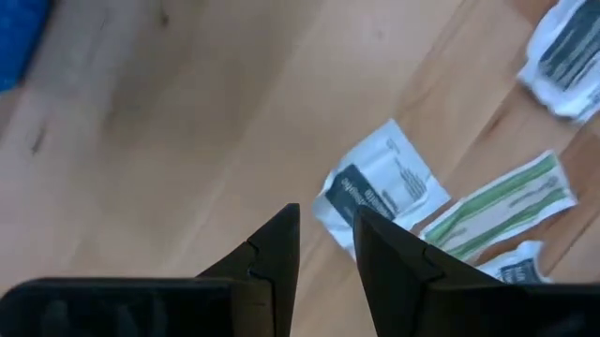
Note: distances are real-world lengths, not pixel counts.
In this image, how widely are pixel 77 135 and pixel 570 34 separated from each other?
223 mm

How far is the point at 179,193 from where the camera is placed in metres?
0.139

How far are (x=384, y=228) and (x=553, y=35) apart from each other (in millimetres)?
129

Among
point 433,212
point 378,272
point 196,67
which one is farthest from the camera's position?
point 433,212

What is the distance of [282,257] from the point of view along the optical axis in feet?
0.221

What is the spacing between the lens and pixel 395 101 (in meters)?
0.137

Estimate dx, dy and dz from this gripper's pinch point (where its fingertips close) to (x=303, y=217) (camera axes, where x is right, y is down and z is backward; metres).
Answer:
(-0.010, 0.003, -0.038)

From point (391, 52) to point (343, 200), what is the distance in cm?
7.0

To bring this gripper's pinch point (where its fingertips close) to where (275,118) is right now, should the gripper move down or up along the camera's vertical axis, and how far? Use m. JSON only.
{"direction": "up", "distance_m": 0.042}

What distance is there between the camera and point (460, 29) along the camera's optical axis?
13.1cm

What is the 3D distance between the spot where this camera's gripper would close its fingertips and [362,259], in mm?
20

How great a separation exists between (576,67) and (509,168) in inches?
2.10

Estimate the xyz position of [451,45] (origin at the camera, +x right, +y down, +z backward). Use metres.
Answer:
(0.066, -0.056, -0.133)

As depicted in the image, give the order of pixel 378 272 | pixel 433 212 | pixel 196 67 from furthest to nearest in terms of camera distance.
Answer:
pixel 433 212
pixel 196 67
pixel 378 272

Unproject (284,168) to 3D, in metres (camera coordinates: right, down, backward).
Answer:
(-0.008, -0.001, -0.141)

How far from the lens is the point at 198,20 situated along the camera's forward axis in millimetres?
122

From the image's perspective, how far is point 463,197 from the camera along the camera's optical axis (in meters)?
0.152

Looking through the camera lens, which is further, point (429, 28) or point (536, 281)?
point (536, 281)

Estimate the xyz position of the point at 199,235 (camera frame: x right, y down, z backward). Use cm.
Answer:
(-5.0, 3.1, -14.5)

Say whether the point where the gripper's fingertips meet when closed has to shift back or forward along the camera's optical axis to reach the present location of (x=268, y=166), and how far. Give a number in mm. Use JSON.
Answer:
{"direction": "forward", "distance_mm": 30}

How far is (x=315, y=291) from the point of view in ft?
0.522

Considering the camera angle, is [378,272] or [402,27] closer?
[378,272]

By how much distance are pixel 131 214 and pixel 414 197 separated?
0.444ft

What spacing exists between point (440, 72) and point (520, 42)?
0.039 m

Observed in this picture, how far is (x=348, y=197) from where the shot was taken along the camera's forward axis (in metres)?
0.147

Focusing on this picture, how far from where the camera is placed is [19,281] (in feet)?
0.471

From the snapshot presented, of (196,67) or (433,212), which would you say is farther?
(433,212)
